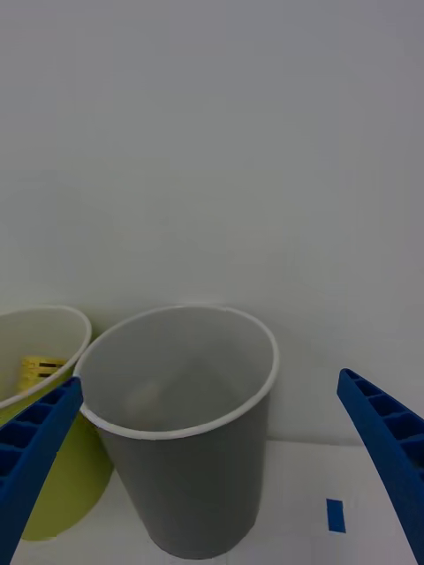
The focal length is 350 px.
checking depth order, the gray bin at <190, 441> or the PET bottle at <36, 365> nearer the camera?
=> The gray bin.
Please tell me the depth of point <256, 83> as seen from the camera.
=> ~330 millimetres.
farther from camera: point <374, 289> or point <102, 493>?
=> Point <102, 493>.
